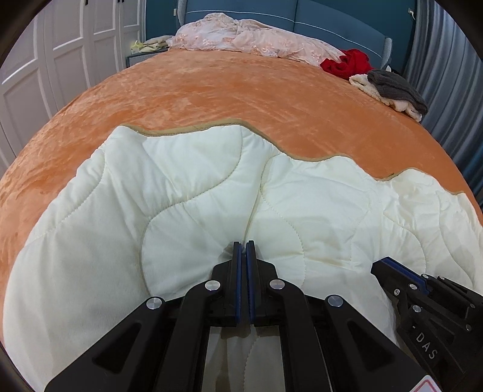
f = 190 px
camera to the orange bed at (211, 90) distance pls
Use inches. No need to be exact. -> 14
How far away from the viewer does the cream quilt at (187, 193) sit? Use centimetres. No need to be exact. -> 12
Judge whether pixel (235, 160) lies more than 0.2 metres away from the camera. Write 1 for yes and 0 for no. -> 0
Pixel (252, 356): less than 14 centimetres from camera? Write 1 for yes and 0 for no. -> 1
